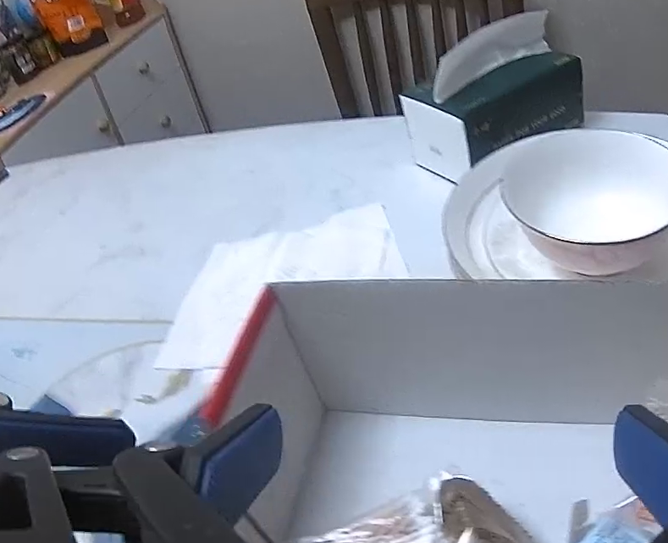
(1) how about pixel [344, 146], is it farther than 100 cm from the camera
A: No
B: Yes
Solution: A
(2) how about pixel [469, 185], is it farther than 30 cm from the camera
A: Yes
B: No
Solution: A
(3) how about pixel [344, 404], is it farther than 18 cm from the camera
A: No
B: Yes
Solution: B
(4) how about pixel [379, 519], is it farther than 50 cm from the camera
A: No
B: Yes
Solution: A
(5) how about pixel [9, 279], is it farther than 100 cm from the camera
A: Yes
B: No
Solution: B
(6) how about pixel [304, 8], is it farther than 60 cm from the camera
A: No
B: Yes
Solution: B
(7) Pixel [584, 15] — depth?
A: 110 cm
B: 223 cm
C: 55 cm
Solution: A
